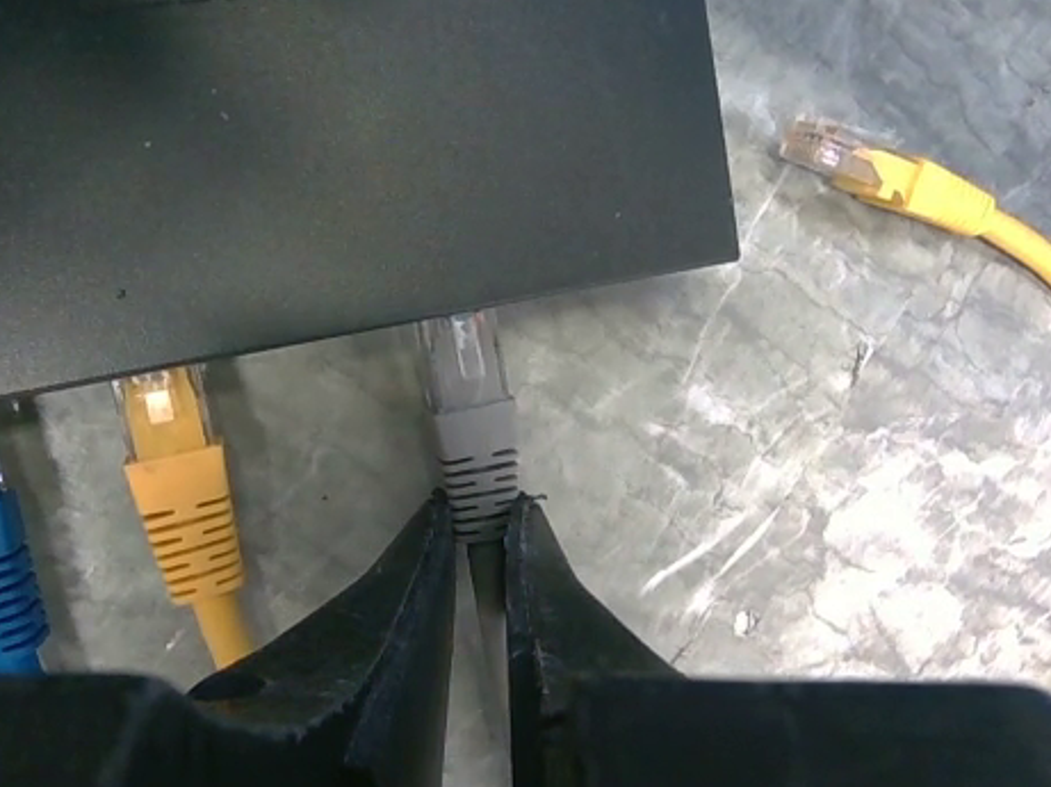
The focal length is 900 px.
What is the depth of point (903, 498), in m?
0.180
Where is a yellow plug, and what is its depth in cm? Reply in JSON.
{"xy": [178, 475], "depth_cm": 12.9}
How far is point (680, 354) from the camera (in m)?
0.163
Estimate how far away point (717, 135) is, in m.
0.131
